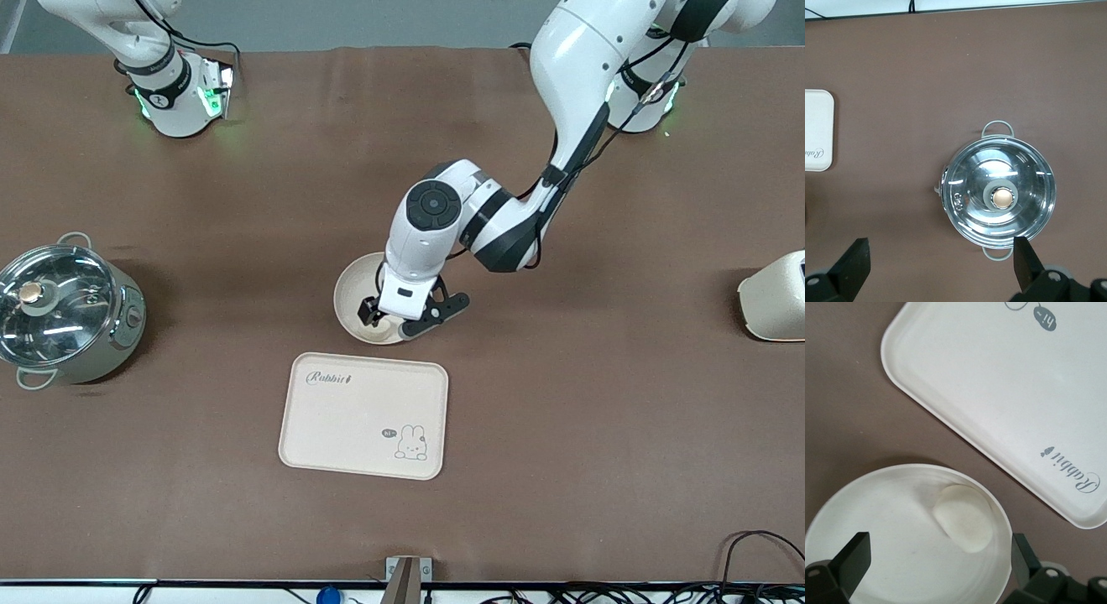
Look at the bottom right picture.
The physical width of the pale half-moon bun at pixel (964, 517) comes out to 6.4 centimeters.
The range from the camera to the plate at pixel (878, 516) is 23.5 centimeters.
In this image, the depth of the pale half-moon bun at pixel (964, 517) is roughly 21.7 centimeters.
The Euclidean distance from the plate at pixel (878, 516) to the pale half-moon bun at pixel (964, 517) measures 8.4 centimeters.
